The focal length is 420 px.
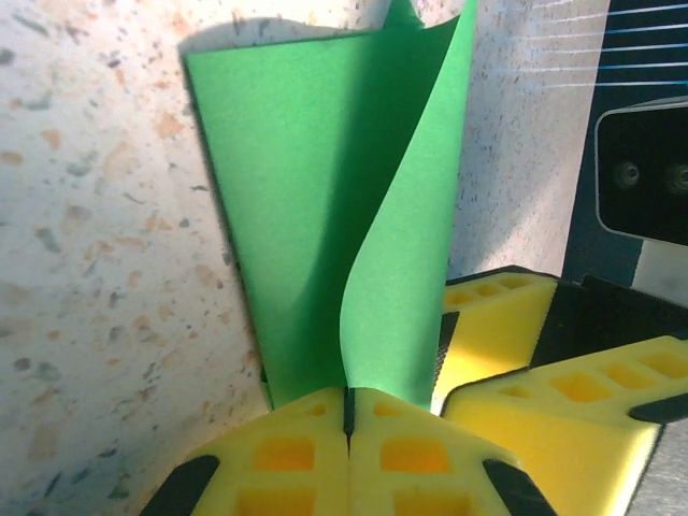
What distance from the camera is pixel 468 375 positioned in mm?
141

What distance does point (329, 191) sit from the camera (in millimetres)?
83

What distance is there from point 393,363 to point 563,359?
8.7 centimetres

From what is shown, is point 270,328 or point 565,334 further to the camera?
point 565,334

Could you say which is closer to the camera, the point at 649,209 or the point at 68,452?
the point at 68,452

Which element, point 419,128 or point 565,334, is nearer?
point 419,128

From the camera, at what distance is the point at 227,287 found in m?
0.078

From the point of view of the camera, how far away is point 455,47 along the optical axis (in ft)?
0.290

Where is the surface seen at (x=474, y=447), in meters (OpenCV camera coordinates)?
(0.020, 0.030, 0.065)

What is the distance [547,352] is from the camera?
15.1 cm

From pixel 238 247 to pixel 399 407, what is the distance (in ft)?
0.139

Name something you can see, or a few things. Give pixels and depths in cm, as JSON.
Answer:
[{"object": "paper", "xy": [324, 194], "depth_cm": 8.3}]

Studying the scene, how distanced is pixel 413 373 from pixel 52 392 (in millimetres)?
79

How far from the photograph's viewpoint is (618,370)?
0.097m

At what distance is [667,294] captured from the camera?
0.143m

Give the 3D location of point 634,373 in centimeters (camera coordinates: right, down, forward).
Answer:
(6.7, 2.7, 9.5)

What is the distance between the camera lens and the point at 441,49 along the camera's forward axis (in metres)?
0.088

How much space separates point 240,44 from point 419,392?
92 mm
